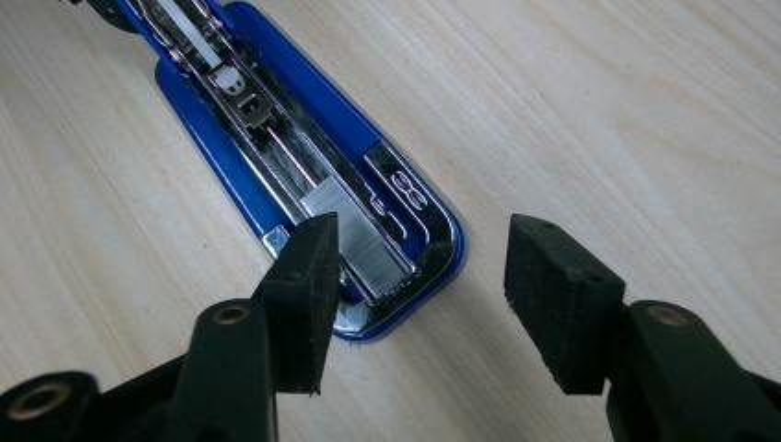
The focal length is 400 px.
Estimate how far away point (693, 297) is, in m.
0.13
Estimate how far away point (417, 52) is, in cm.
15.2
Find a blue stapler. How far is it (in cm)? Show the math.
Pixel: (303, 159)
Opposite edges: (222, 179), (335, 87)
Apparent size = sqrt((335 - 222)^2 + (179 - 87)^2) = 146 px
Physical size ≈ 5.2 cm
Depth = focal length * physical size / apparent size = 400 * 5.2 / 146 = 14.2 cm
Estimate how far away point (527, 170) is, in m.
0.14
